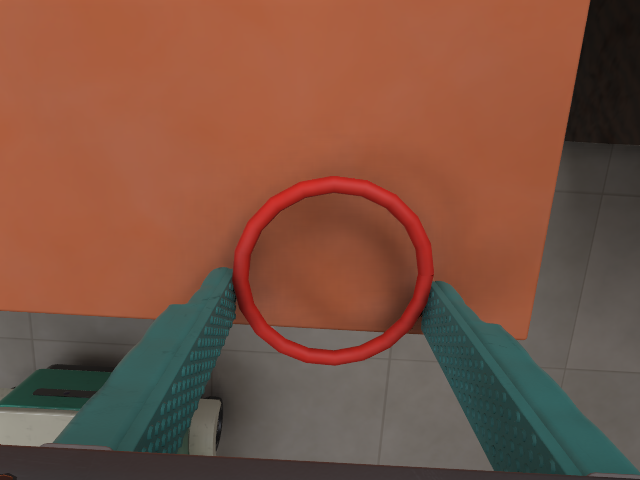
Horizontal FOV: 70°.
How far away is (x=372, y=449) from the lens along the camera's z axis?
1077 millimetres

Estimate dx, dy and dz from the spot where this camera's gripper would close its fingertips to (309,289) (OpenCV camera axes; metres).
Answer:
(-0.010, -0.003, 0.011)

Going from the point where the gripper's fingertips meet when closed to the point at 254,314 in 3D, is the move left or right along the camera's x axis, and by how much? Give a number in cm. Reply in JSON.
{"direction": "left", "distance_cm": 3.3}

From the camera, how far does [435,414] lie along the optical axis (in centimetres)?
105.4

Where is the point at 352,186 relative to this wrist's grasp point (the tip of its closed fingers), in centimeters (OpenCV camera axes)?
(0.8, -4.8, -2.7)

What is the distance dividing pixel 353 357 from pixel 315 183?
3.17 inches

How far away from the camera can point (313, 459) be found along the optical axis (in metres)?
1.084

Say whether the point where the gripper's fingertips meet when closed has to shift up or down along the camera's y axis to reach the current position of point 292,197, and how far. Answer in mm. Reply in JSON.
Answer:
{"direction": "up", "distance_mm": 44}

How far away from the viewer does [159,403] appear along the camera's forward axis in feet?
0.341

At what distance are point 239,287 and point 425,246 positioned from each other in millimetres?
80

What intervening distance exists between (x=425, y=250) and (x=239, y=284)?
7.9cm

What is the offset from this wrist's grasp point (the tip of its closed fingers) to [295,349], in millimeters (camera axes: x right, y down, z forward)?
(-16, 22, -6)

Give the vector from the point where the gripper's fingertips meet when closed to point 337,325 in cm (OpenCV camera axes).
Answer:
(0.4, 1.5, 1.5)

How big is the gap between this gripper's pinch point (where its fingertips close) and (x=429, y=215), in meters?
0.060

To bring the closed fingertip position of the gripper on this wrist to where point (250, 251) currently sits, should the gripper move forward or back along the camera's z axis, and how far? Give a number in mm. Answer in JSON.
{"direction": "back", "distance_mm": 20}

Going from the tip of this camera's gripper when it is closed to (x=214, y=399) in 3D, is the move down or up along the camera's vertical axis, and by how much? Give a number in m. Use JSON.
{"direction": "down", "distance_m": 0.322}

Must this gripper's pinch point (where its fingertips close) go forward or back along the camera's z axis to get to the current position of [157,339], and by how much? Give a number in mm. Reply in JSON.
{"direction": "back", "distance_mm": 74}

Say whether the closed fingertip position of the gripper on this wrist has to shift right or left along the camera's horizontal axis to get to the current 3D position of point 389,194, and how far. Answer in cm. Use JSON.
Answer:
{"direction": "right", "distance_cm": 2.3}

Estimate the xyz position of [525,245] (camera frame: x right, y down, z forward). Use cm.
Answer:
(9.6, 0.3, 21.2)

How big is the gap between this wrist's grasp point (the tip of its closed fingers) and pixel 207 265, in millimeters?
60
